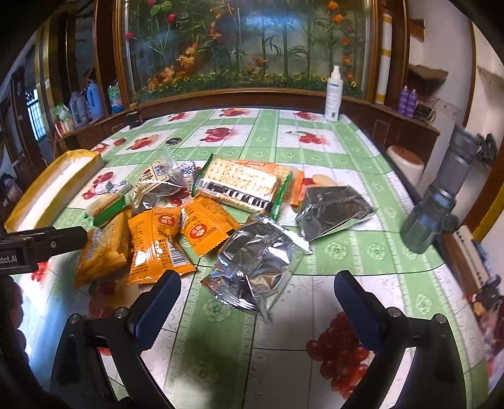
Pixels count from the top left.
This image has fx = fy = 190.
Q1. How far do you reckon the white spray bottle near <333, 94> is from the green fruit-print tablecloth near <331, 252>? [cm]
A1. 47.0 centimeters

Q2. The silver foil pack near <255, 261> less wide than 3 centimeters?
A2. no

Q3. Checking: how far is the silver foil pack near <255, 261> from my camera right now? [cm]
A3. 14.8 centimeters

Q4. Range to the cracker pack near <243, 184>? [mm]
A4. 210 millimeters

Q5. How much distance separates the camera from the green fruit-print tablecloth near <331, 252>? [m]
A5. 0.182 meters

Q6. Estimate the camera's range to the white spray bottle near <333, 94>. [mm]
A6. 431 millimeters

